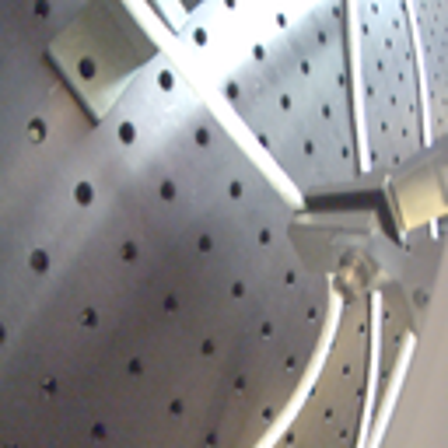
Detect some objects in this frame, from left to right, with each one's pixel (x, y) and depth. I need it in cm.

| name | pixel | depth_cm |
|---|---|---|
| metal bracket | [103, 47] | 12.8 |
| white metal rod | [155, 29] | 11.7 |
| perforated metal panel | [155, 292] | 14.8 |
| white metal rod | [358, 99] | 22.5 |
| white metal rod | [407, 348] | 26.8 |

